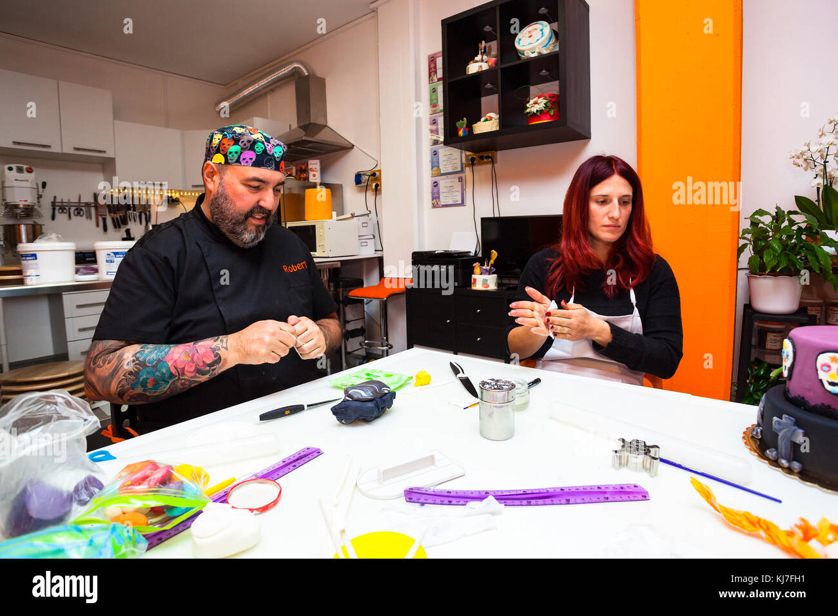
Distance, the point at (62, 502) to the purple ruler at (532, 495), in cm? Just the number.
52.8
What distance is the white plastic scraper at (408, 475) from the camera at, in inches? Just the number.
28.6
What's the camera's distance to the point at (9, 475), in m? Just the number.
0.547
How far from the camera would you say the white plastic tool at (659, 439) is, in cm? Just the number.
77.0
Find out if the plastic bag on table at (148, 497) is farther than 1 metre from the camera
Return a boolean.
false
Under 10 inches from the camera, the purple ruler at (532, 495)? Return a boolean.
false
